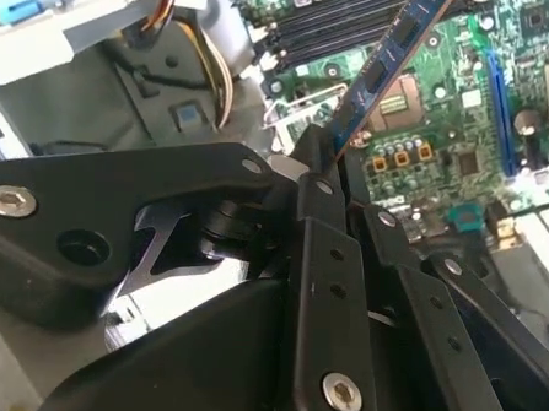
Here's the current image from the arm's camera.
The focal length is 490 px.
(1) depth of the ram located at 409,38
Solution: 136 millimetres
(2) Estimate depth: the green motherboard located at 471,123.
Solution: 362 millimetres
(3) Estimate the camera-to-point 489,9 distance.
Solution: 302 millimetres
